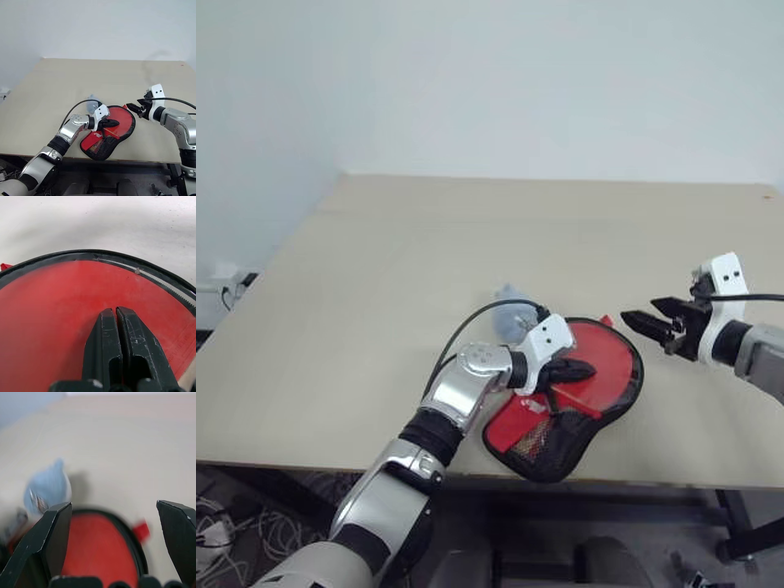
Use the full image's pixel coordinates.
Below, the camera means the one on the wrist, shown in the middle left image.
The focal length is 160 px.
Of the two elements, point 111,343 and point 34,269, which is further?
point 34,269

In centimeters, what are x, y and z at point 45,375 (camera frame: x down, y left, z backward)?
(4.4, 2.8, -8.5)

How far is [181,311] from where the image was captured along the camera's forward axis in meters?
0.11

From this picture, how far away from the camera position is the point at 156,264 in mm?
165

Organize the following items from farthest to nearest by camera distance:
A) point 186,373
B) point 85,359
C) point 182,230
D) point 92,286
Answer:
point 182,230 → point 92,286 → point 186,373 → point 85,359

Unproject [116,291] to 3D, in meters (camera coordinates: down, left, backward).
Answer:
(-0.002, -0.014, -0.123)

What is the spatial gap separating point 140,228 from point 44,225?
128 millimetres

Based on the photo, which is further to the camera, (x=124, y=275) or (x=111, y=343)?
(x=124, y=275)

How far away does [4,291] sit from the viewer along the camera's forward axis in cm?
12.4

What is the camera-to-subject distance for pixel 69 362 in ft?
0.29

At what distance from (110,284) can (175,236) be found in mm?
123

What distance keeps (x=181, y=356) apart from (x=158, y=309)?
3.3 cm

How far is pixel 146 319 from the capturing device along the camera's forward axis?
0.11 metres

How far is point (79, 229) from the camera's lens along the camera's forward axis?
21.4cm

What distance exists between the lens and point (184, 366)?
3.62 inches

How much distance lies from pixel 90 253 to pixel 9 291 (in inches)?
2.97

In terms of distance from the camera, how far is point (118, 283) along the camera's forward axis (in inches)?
5.01
